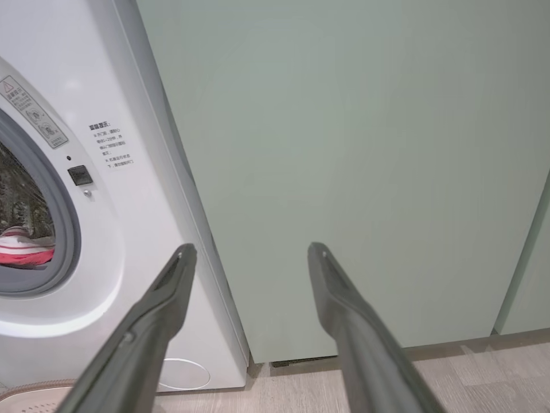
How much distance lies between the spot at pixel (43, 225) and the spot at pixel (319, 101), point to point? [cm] 53.9
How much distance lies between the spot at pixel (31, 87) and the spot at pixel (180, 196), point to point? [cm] 19.3
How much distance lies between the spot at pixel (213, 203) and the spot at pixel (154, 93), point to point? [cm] 13.7
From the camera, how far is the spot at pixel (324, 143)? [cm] 32.6
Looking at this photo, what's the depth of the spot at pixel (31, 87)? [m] 0.280
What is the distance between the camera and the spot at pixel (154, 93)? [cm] 29.9
